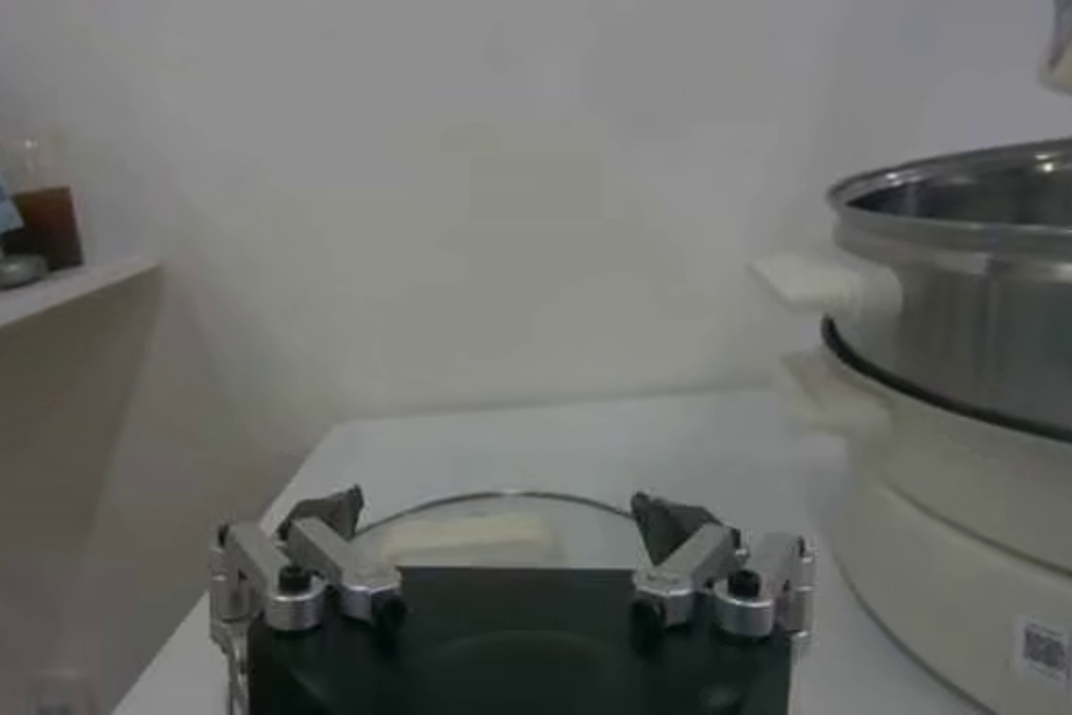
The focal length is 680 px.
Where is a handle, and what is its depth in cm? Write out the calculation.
Location: (840, 287)
Opposite edges: (756, 272), (903, 298)
Size in the image = sqrt((903 - 756)**2 + (298 - 272)**2) = 149 px
Physical size ~ 6.5 cm
Depth = focal length * physical size / size in the image = 680 * 6.5 / 149 = 29.7 cm
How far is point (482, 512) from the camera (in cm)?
51.7
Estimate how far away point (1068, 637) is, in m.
0.253
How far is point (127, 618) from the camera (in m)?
0.887
